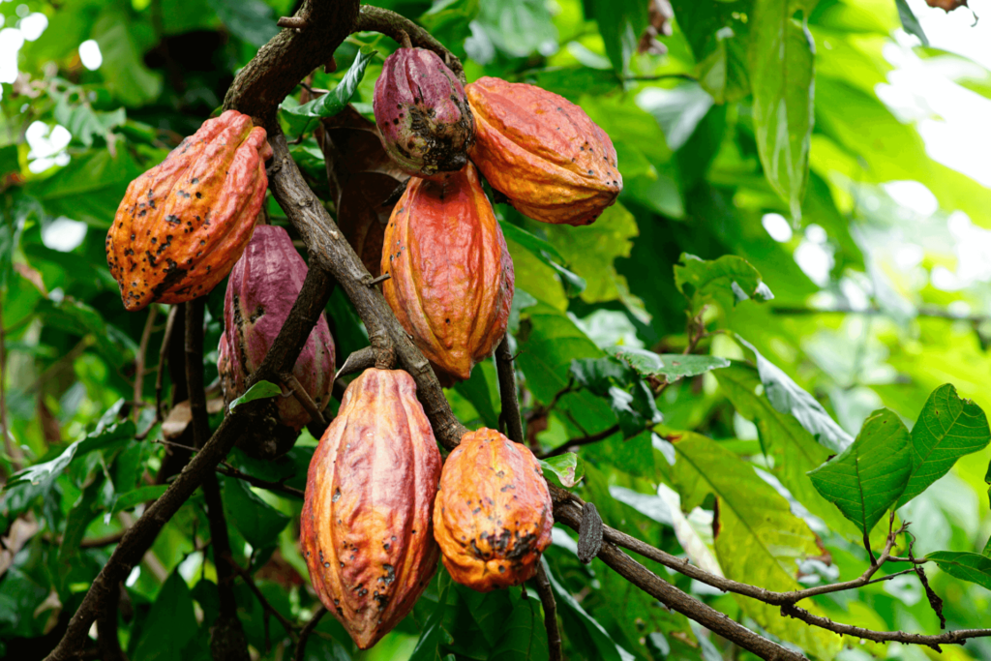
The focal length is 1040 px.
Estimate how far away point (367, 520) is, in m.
0.609
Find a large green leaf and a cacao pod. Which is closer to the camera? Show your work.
Large green leaf: pixel (868, 470), depth ~ 74.4 cm
Cacao pod: pixel (373, 506), depth ~ 61.2 cm
Depths: 61.2 < 74.4
Closer to the camera: cacao pod
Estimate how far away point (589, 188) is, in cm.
72.2
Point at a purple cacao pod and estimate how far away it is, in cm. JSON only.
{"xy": [264, 320], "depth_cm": 78.0}
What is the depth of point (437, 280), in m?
0.696
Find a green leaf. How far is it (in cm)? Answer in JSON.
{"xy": [667, 363], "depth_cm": 102.1}
